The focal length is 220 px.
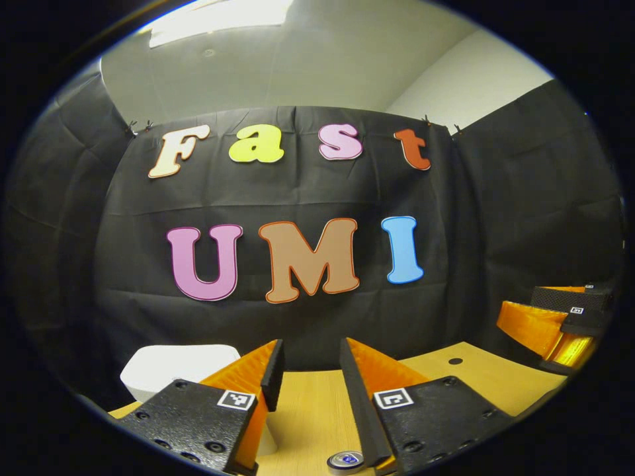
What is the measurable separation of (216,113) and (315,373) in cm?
133.3

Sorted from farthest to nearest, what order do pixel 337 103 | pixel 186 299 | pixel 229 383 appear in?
pixel 337 103 → pixel 186 299 → pixel 229 383

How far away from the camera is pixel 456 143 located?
0.769 meters

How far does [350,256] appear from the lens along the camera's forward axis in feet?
2.295

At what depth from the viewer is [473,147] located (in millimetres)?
664

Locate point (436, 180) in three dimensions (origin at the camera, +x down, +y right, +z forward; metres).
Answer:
(-0.278, 0.506, 0.752)

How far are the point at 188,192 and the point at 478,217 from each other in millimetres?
1167

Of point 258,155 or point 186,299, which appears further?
point 258,155

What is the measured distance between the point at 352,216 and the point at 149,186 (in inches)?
33.64

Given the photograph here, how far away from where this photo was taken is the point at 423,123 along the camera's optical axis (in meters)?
0.849

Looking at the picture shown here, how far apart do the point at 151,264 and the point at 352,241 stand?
2.507 ft

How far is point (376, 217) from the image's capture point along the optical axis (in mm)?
737

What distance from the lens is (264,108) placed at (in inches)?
31.73

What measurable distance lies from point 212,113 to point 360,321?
124.7cm

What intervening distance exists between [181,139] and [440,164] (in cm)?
118.5

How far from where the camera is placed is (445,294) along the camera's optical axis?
2.203 feet

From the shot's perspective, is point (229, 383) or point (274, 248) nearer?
point (229, 383)

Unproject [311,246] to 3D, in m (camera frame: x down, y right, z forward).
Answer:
(0.034, -0.021, 0.688)

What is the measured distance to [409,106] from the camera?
4.743 feet

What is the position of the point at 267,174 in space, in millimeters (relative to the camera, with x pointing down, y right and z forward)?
(-268, -185, 732)

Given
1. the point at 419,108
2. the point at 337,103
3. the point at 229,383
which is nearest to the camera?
the point at 229,383

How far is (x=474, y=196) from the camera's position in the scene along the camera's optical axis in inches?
27.28

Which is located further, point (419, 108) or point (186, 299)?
point (419, 108)
